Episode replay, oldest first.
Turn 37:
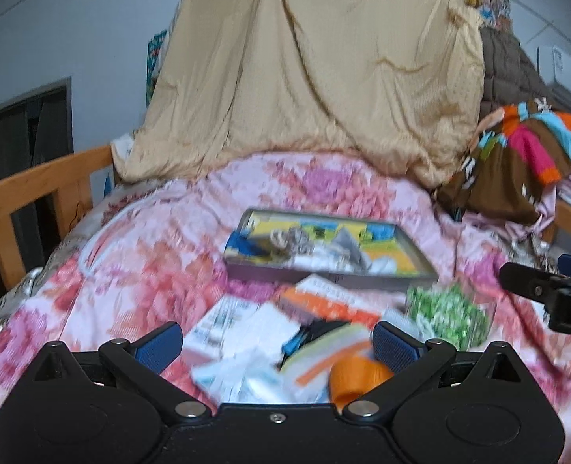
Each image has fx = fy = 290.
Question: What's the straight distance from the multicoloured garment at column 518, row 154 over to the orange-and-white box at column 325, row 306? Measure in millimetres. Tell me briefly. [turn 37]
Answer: I'd say 625 millimeters.

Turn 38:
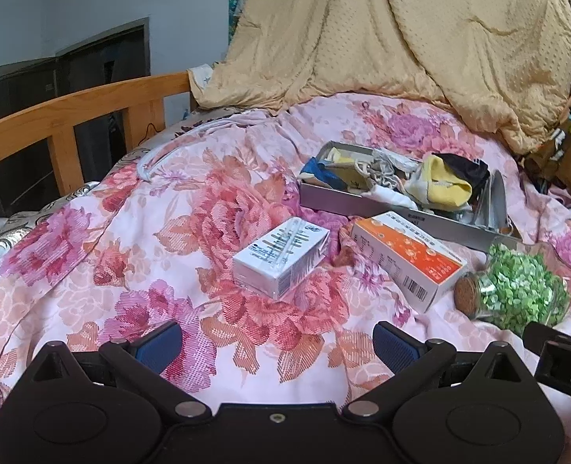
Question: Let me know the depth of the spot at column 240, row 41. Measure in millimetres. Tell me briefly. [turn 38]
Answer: About 946 millimeters from the camera.

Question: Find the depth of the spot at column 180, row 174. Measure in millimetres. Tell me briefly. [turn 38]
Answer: I'd say 327 millimeters.

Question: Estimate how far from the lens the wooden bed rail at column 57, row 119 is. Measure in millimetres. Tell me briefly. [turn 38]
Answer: About 336 millimeters from the camera.

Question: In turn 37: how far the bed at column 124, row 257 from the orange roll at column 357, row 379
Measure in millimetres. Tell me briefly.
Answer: I'd say 308 millimeters.

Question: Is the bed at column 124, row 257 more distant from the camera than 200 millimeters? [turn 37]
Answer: yes

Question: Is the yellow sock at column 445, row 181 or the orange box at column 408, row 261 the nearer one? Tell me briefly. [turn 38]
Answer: The orange box is in front.

